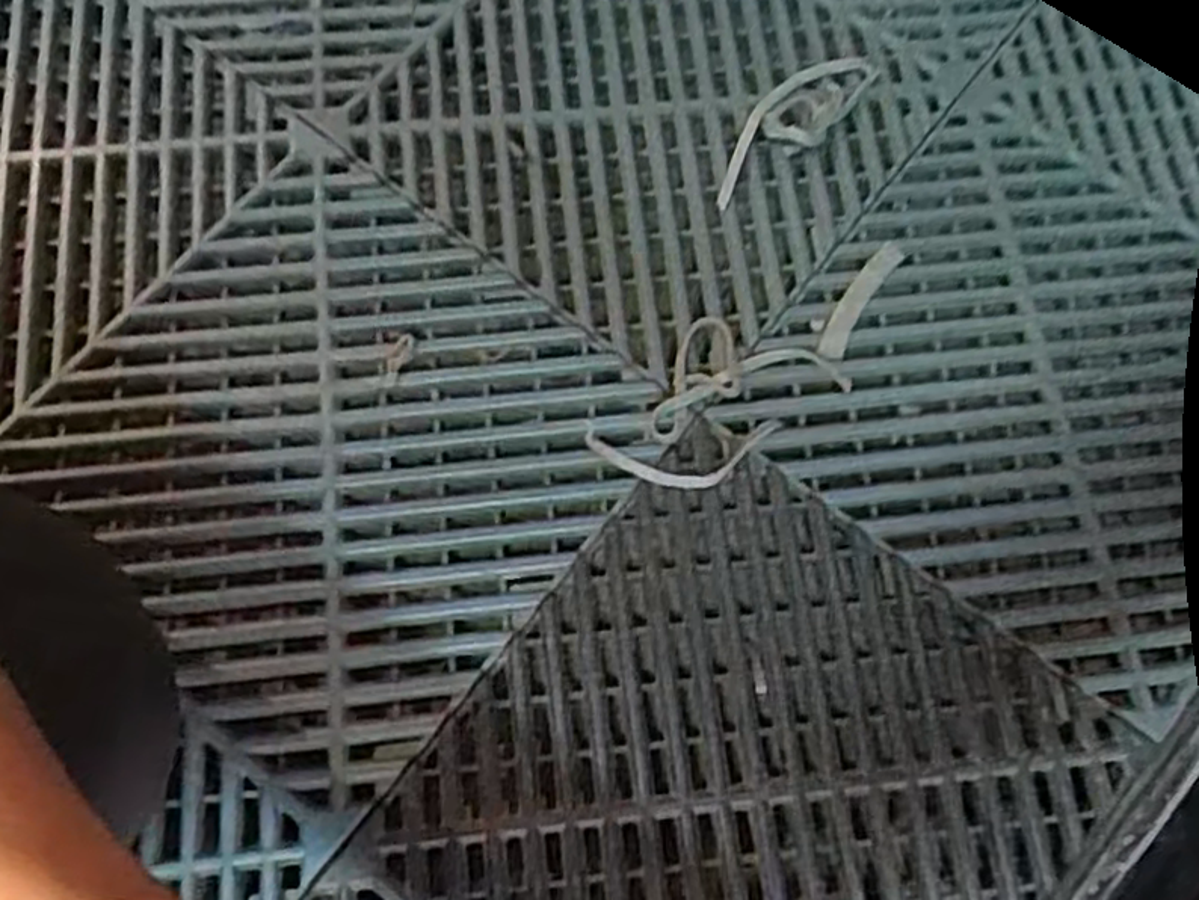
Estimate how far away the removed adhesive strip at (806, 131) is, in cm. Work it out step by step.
Edges: (721, 181), (879, 70)
Real size ≈ 8.2 cm
Size in pixels = sqrt((879 - 721)^2 + (181 - 70)^2) = 193 px
Focal length ≈ 1010 px
Depth = focal length * real size / size in pixels = 1010 * 8.2 / 193 = 42.9 cm
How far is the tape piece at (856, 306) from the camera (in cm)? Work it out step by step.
Edges: (895, 241), (822, 356)
Real size ≈ 5.5 cm
Size in pixels = sqrt((895 - 822)^2 + (356 - 241)^2) = 136 px
Depth = focal length * real size / size in pixels = 1010 * 5.5 / 136 = 40.8 cm
